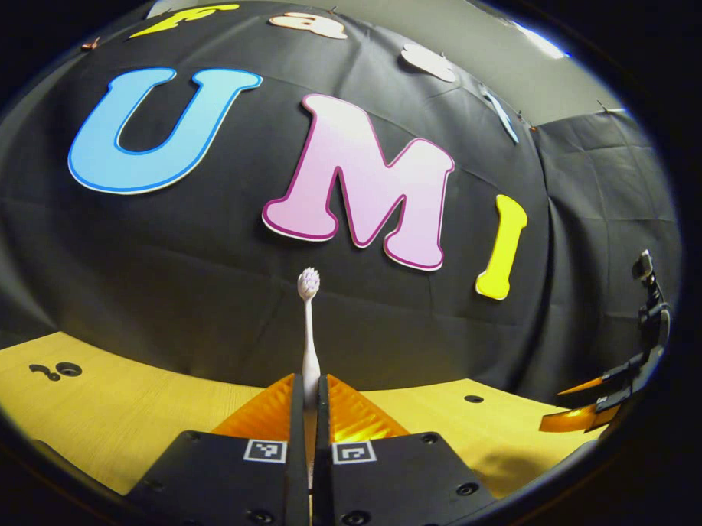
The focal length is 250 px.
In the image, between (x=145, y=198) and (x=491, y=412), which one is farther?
(x=491, y=412)

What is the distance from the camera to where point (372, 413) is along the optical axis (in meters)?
0.09

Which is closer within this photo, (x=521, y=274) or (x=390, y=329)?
(x=390, y=329)

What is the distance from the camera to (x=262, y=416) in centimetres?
7.7

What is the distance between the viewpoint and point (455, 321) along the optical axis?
51.2 centimetres

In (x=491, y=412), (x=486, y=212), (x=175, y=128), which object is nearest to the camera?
(x=175, y=128)

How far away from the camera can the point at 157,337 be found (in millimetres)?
281

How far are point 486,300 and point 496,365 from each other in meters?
0.31

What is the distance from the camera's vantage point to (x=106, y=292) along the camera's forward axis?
235 mm

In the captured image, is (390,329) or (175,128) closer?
(175,128)

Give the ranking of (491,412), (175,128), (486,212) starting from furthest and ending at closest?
1. (486,212)
2. (491,412)
3. (175,128)

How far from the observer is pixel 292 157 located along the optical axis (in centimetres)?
33.5

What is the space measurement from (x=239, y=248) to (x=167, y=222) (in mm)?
120

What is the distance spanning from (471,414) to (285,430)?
487 mm

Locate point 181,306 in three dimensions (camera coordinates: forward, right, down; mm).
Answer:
(295, -248, 75)

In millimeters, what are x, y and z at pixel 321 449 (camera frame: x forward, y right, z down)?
(59, -7, 70)

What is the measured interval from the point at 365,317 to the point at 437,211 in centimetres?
26.7

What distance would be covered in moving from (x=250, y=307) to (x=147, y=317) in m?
0.17

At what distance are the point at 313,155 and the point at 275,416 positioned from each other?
0.38 meters

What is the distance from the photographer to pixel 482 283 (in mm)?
537

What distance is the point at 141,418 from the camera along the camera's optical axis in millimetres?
147

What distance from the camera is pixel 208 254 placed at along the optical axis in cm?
30.4

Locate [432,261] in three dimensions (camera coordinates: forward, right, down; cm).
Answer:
(45.8, 16.0, -0.5)
